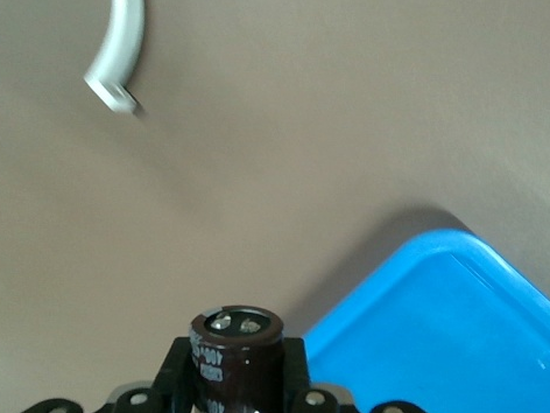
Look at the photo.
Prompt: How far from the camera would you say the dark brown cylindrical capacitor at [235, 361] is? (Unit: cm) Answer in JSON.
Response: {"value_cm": 13}

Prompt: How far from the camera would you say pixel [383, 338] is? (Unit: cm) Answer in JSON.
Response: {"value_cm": 34}

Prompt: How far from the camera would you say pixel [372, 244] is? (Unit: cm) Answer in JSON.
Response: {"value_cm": 32}

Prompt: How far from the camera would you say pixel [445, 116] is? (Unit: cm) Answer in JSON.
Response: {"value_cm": 29}

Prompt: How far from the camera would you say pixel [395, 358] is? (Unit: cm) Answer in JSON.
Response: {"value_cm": 34}

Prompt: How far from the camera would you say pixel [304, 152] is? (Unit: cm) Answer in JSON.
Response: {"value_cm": 31}

